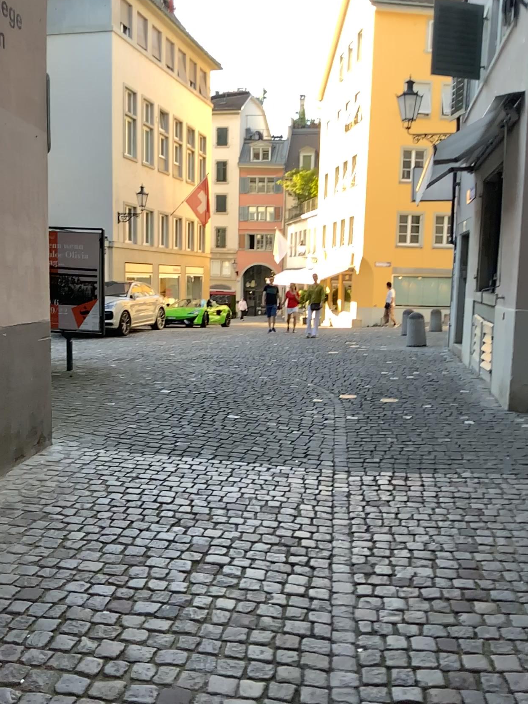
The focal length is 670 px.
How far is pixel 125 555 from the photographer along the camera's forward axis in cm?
308

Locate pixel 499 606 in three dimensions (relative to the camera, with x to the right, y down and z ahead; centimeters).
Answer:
(95, 103, 272)

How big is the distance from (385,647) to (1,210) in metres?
3.12

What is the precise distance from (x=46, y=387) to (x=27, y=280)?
887 mm

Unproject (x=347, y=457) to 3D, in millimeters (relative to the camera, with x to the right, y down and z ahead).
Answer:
(611, 774, 4951)

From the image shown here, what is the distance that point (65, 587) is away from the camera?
275 centimetres

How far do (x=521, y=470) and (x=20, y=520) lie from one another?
3.22m

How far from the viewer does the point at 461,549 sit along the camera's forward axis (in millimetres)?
3288

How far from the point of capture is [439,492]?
4.14 m

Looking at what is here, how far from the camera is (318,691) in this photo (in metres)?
2.17

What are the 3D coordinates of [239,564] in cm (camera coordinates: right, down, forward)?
(-11, 97, 308)

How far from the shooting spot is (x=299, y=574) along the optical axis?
302 centimetres

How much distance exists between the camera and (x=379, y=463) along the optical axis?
4780mm

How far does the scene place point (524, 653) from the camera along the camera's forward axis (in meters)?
2.37

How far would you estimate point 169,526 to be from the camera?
3.47 m

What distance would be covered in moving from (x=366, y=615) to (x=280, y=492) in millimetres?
1524

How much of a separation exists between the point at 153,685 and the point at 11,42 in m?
3.62
